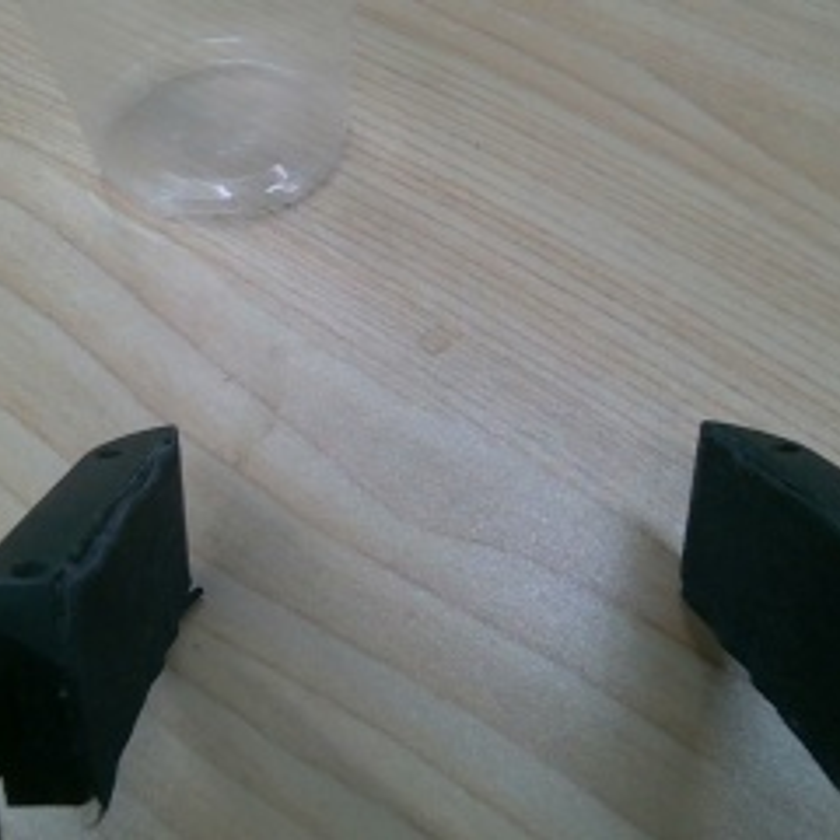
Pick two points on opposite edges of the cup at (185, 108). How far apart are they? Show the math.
Actual span ≈ 4.7 cm
Opposite edges: (75, 108), (344, 108)
Span in pixels = 344 - 75 = 269 px
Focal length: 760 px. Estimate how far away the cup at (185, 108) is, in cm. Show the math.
Distance = focal length * actual span / span in pixels = 760 * 4.7 / 269 = 13.3 cm
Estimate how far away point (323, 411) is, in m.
0.120
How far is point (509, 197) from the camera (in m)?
0.144
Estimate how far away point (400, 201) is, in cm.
14.3
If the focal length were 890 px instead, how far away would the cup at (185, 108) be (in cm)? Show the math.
Distance = focal length * actual span / span in pixels = 890 * 4.7 / 269 = 15.6 cm
